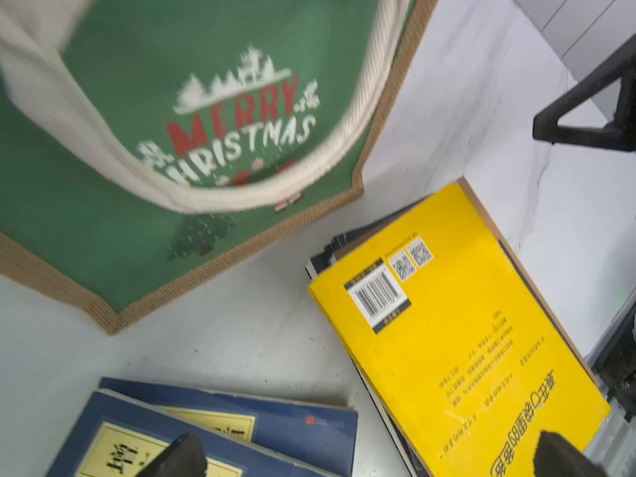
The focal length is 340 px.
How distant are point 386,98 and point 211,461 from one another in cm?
26.9

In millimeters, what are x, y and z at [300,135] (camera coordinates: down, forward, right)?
(-58, 211, -9)

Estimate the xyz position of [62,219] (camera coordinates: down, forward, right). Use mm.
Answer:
(-7, 167, -110)

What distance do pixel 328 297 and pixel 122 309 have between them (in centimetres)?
16.2

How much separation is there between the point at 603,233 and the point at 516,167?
0.492ft

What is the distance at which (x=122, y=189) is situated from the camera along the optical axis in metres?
0.178

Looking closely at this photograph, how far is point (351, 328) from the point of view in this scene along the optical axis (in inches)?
8.76

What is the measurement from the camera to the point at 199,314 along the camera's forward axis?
0.294 m

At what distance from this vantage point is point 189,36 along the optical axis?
127mm

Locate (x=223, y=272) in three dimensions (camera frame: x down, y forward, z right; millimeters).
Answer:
(28, 310, -79)

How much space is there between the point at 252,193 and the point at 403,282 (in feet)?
0.383

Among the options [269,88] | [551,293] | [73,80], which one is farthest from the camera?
[551,293]

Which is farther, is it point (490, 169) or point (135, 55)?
point (490, 169)

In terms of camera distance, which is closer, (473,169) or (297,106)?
(297,106)

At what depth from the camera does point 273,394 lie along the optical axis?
0.283 metres

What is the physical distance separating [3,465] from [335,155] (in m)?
0.284

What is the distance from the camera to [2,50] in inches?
3.79

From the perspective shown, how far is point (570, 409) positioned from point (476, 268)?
0.397 ft

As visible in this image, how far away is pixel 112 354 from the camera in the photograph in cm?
27.5

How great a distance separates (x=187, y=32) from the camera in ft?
0.413

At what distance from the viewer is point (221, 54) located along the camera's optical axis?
0.139 m

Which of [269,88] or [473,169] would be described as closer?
[269,88]

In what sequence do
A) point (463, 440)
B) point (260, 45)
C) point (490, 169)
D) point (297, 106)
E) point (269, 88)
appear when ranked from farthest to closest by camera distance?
point (490, 169), point (463, 440), point (297, 106), point (269, 88), point (260, 45)
